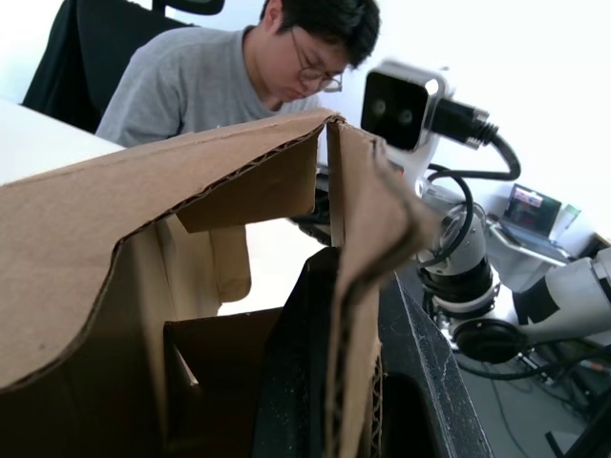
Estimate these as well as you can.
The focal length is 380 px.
Operator: Straight-line distance, pixel 212,45 to pixel 368,101? (Unit: cm)
Robot: 66
Operator: Check if pixel 212,45 is closer to camera than pixel 443,104.
Robot: no
Operator: distance from pixel 247,152 to pixel 458,197? (Unit: cm)
Robot: 28
Operator: Would you say pixel 379,236 lies more than 3 cm from where the camera is?
Robot: yes
